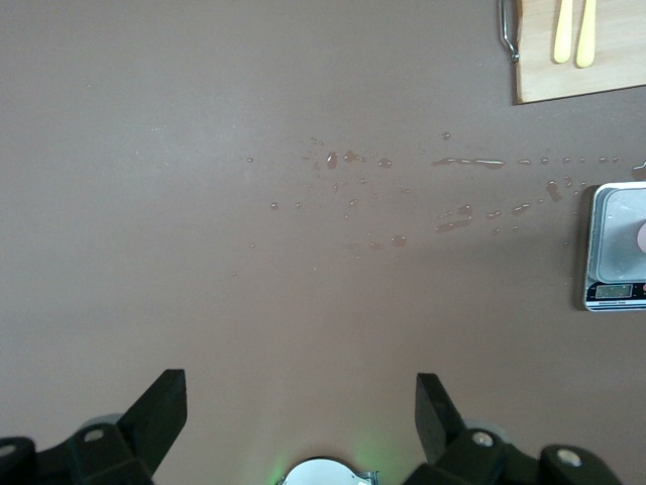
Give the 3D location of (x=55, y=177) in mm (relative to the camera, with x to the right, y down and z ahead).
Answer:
(-434, -111, 620)

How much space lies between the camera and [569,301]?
0.638 meters

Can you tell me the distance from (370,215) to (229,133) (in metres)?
0.251

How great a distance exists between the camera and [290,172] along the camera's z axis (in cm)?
60.7

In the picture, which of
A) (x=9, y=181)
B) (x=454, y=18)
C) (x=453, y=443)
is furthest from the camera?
(x=9, y=181)

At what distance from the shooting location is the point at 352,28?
55.8cm

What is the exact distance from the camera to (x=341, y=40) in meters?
0.562

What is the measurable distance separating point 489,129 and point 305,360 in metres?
0.475

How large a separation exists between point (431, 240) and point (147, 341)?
1.683ft

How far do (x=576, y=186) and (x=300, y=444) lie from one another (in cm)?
64.0

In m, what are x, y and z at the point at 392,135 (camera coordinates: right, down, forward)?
(0.099, -0.167, 0.589)

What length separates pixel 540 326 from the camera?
0.649m

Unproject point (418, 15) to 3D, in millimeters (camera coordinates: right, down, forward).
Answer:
(131, -328, 551)

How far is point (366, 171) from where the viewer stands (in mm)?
602

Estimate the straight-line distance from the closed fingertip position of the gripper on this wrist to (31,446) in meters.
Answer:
0.092

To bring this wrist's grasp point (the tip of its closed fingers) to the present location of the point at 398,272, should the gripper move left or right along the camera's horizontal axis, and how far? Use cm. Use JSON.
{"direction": "right", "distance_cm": 12.7}

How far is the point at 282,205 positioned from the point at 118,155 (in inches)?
10.54

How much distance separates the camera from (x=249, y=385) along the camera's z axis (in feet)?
2.274

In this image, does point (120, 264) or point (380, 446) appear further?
point (380, 446)

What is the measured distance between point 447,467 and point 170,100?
24.56 inches

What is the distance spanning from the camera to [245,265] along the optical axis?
2.109ft

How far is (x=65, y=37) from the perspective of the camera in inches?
22.55

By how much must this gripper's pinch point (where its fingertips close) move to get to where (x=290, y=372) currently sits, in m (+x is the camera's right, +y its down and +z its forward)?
(-0.053, 0.157, 0.520)

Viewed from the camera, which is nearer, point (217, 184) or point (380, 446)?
point (217, 184)

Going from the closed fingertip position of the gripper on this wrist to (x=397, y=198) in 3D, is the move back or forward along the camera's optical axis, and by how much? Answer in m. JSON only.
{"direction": "forward", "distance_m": 0.446}

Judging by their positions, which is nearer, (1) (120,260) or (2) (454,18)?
(2) (454,18)

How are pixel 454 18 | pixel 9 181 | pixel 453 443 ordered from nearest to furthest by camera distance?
pixel 453 443
pixel 454 18
pixel 9 181
